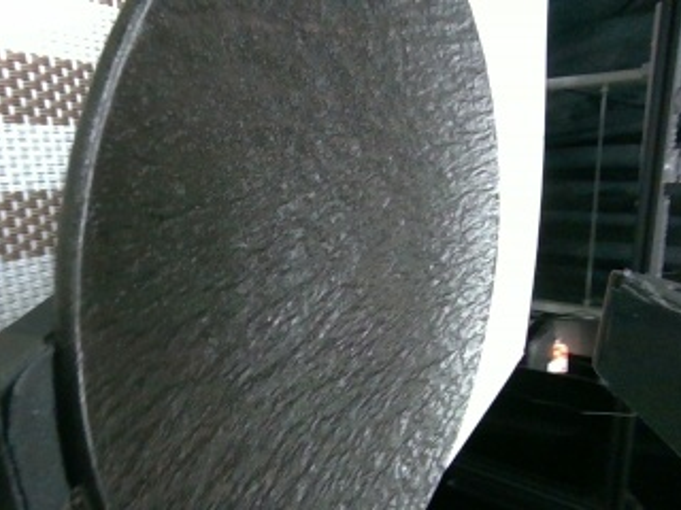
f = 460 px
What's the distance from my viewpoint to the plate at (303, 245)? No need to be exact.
5 inches.
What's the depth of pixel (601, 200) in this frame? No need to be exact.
62 inches.
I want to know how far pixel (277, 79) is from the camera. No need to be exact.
4 inches.
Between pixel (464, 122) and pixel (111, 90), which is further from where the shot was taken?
Pixel (464, 122).
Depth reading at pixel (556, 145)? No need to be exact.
63 inches.
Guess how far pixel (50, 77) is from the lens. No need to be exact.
3 inches.
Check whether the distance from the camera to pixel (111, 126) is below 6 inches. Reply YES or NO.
YES.
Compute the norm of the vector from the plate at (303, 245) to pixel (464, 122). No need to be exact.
4 inches.
